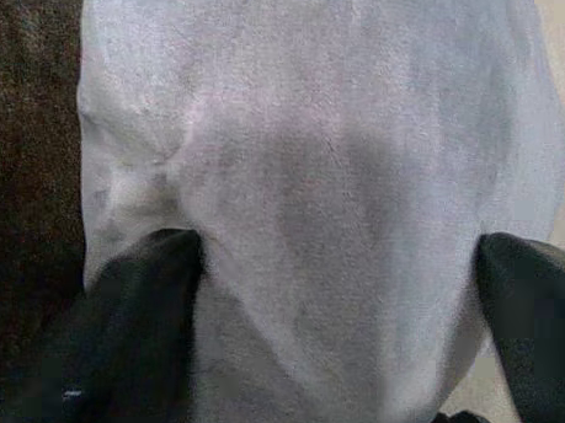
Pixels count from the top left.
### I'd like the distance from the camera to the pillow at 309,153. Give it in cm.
Roughly 7.9 centimetres.

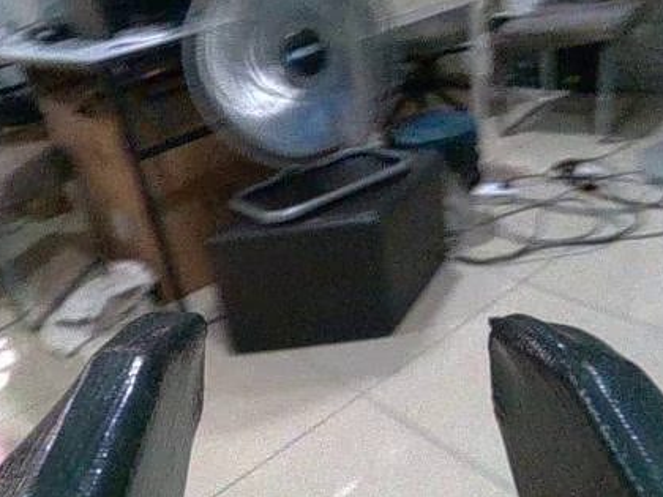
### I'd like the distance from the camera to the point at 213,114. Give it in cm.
Roughly 122.4 centimetres.

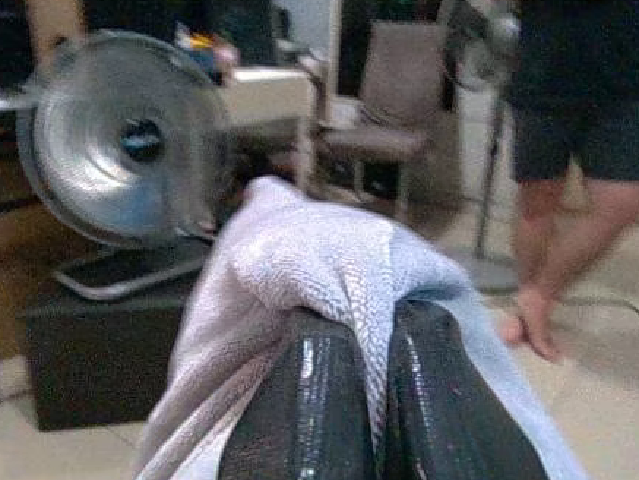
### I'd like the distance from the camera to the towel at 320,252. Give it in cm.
Roughly 9.1 centimetres.

